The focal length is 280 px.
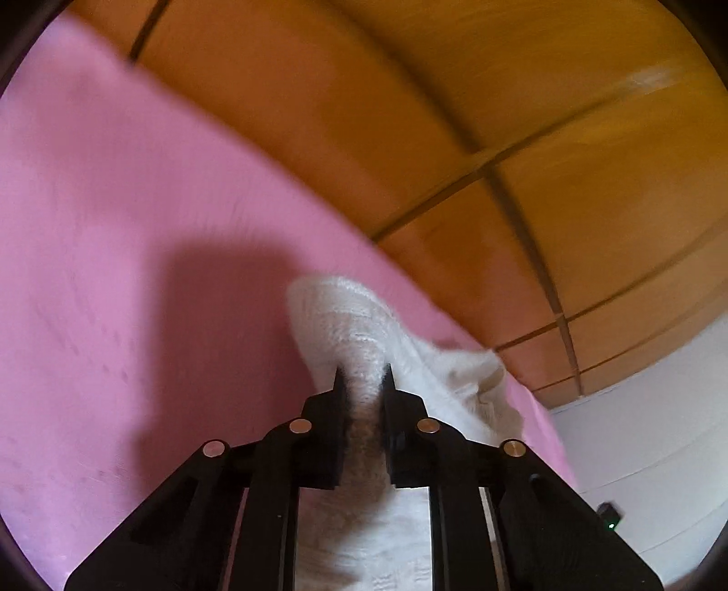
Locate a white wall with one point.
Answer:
(659, 431)

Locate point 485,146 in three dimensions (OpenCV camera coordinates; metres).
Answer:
(0.127, -0.164, 0.235)

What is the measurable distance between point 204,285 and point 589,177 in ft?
1.312

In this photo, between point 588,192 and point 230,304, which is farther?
point 588,192

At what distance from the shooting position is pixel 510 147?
231 mm

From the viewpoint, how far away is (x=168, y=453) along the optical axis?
0.091m

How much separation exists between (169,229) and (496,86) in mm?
290

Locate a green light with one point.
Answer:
(612,525)

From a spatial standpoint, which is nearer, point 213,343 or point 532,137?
point 213,343

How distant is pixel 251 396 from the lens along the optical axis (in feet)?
0.450

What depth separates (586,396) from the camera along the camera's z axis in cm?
88.3

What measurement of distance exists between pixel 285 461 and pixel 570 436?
1.343 m

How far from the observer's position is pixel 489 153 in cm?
24.2

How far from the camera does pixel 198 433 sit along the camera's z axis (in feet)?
0.349

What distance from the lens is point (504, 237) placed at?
32.5 cm

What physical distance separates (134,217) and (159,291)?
0.050 m

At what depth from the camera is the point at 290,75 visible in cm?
19.1

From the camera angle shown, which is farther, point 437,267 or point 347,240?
point 437,267

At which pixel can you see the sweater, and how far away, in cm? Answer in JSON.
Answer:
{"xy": [345, 313], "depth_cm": 13.2}

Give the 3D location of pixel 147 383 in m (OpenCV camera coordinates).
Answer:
(-0.095, 0.033, 0.098)
